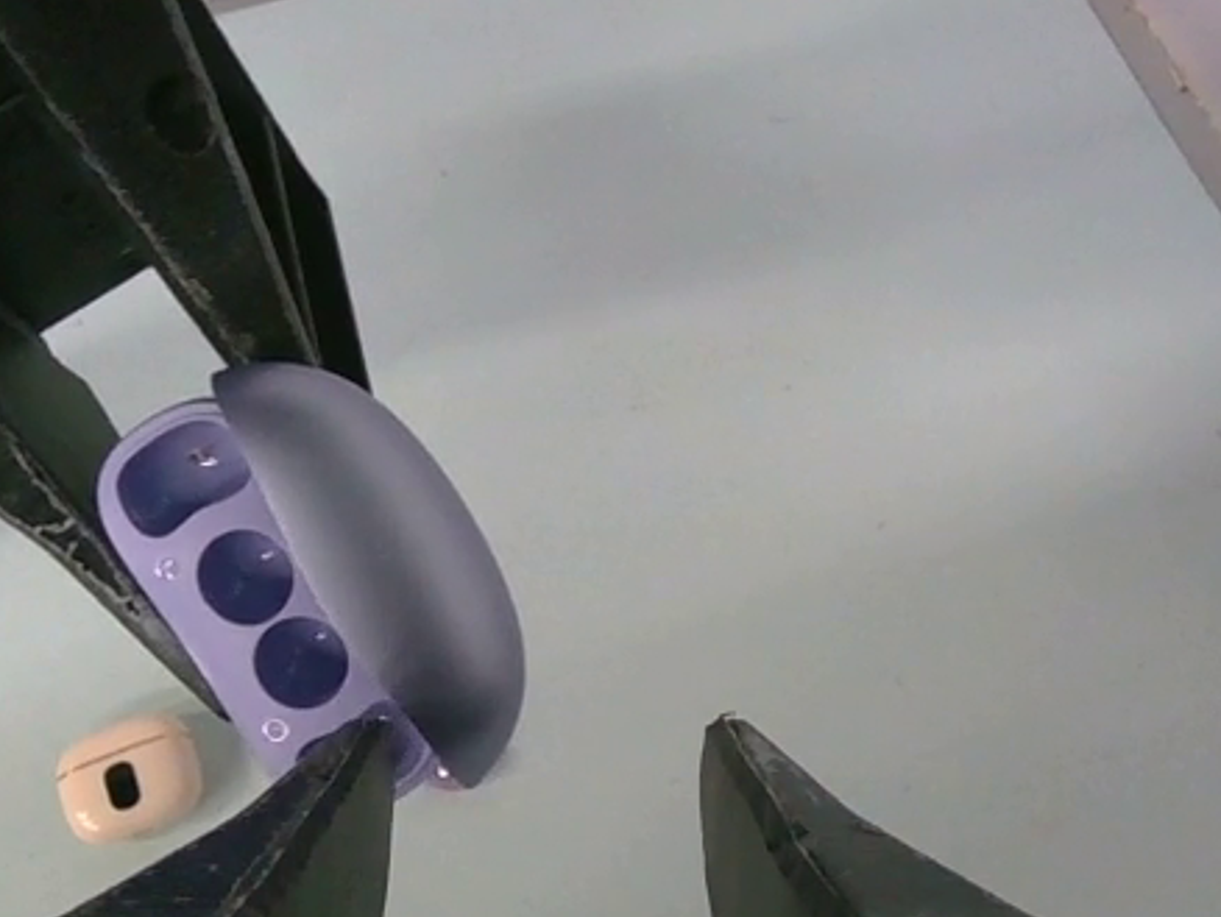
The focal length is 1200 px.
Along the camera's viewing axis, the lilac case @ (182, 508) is 16.7 centimeters out.
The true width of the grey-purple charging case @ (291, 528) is 6.2 centimeters.
